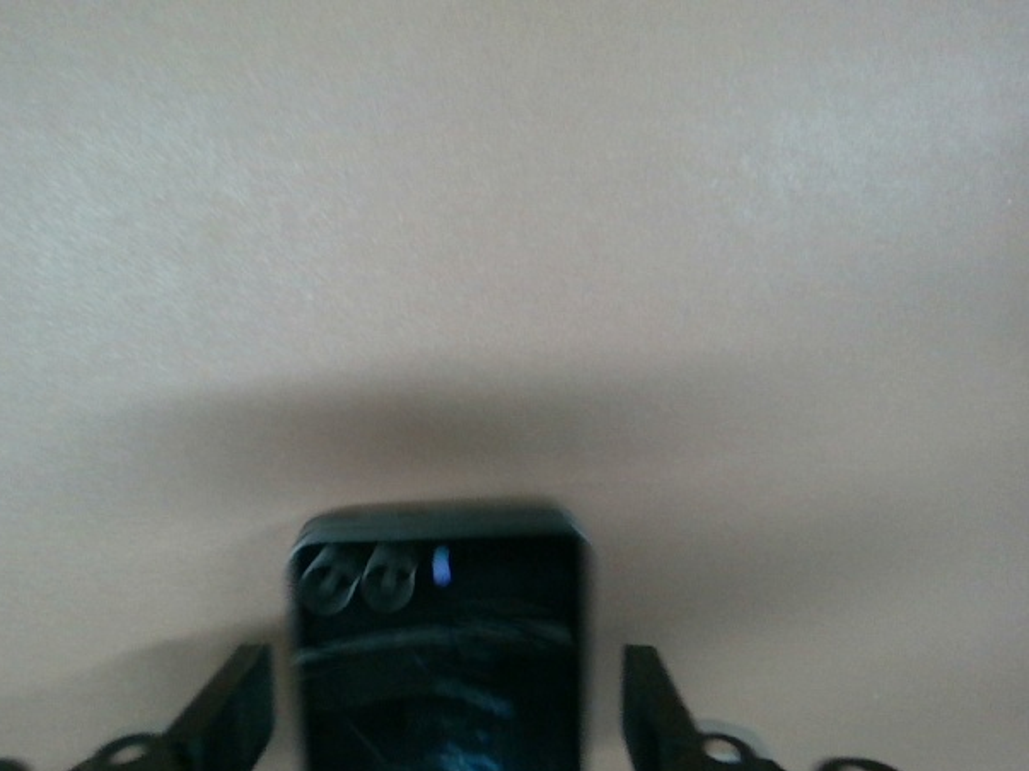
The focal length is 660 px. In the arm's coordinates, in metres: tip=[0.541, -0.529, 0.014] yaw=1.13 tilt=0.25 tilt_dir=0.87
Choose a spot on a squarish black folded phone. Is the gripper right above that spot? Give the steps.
Squarish black folded phone: pixel (439, 683)
Spot straight below the gripper: (446, 666)
Offset right in the picture ≈ -0.002 m
Offset up in the picture ≈ 0.000 m
Picture right, in the arm's axes = (cos(yaw), sin(yaw)) = (cos(1.13), sin(1.13)) = (0.427, 0.904)
Picture up, in the arm's axes = (-sin(yaw), cos(yaw)) = (-0.904, 0.427)
Move = offset right × picture right + offset up × picture up = -0.002 × (0.427, 0.904) + 0.000 × (-0.904, 0.427) = (-0.001, -0.002) m
New position = tip + move = (0.541, -0.529) + (-0.001, -0.002) = (0.540, -0.531) m
Distance to move = √((-0.001)² + (-0.002)²) = 0.002 m
Lined up (within 0.02 m)? 0.002 < 0.02, so yes
